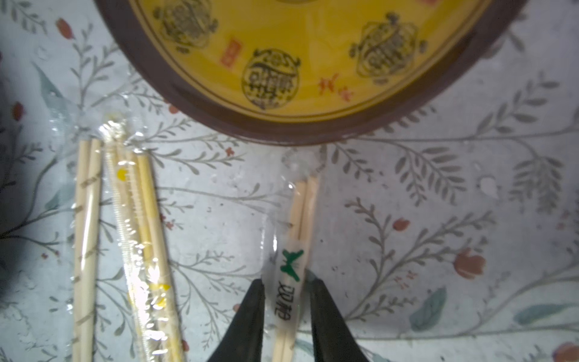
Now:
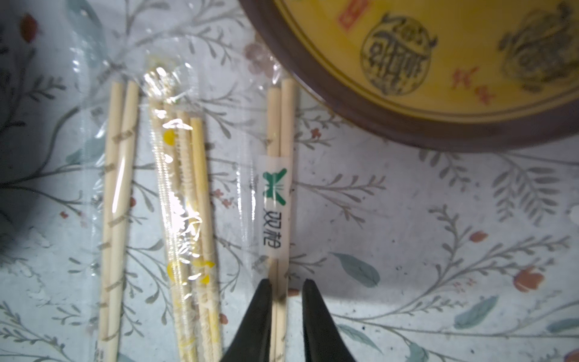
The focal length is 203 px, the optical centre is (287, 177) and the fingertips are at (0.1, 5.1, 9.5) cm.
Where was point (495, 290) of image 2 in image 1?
[440, 280]
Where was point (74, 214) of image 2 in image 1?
[52, 254]
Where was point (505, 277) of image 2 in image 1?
[444, 264]
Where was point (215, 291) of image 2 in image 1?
[173, 315]
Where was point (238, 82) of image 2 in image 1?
[163, 122]
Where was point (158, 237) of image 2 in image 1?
[119, 266]
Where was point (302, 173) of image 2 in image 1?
[226, 188]
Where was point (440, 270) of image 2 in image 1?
[376, 265]
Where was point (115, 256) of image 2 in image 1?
[85, 289]
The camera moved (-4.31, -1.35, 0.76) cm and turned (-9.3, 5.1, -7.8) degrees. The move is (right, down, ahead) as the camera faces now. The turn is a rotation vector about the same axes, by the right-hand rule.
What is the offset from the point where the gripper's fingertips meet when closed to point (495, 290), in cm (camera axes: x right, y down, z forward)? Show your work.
Same point in image 1: (440, 280)
Lens distortion: small
Corrected for the turn = (440, 280) rotated by (9.3, -5.1, 7.8) degrees = (393, 253)
Disparity in x = 393 - 495 = -102 px
Pixels from centre = 393 - 287 = 106 px
Depth = (focal length * move right - pixels from centre * move ahead) / disparity = (203 * (-4.31) - 106 * 0.76) / (-102) = (-874.93 - 80.56) / (-102) = -955.49 / (-102) = 9.4 cm
Right of the camera ~ 9.7 cm
Down from the camera ~ 4.9 cm
From the fingertips = (right, down, depth) - fingertips = (9.7, 4.9, 9.4) - (0.1, 5.1, 9.5) = (9.6, -0.2, -0.1) cm
Between the fingers? no
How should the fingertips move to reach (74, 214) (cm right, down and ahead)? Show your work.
Same point in image 1: (52, 254)
Lens distortion: small
Corrected for the turn = (52, 254) rotated by (9.3, -5.1, 7.8) degrees = (8, 189)
Disparity in x = 8 - 74 = -66 px
Pixels from centre = 8 - 287 = -279 px
Depth = (focal length * move right - pixels from centre * move ahead) / disparity = (203 * (-4.31) - (-279) * 0.76) / (-66) = (-874.93 - (-212.04)) / (-66) = -662.89 / (-66) = 10.0 cm
Right of the camera = (x - centre x) * depth / focal length = (74 - 287) * 10.0 / 203 = -10.5 cm
Down from the camera = (y - centre y) * depth / focal length = (214 - 177) * 10.0 / 203 = 1.8 cm
From the fingertips = (right, down, depth) - fingertips = (-10.5, 1.8, 10.0) - (0.1, 5.1, 9.5) = (-10.6, -3.3, 0.5) cm
Between the fingers? no
